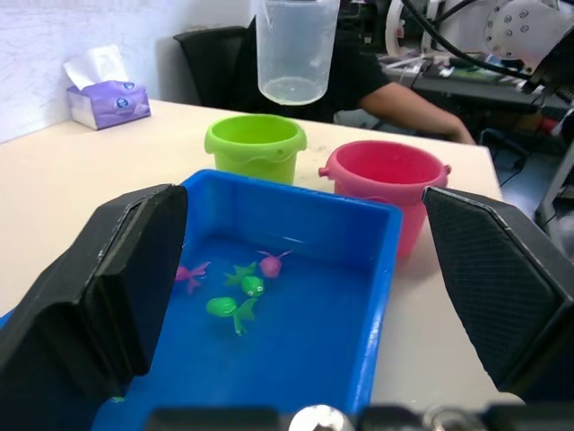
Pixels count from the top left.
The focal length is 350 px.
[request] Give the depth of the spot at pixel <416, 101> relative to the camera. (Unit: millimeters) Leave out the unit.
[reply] 919
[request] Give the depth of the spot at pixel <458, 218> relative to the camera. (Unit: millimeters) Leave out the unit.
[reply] 81
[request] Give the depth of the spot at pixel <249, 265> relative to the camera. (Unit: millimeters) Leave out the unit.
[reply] 328
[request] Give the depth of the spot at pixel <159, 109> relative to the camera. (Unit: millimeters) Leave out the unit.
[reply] 772
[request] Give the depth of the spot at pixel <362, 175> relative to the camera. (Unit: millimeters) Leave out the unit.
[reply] 391
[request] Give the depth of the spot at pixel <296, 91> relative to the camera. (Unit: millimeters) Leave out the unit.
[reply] 344
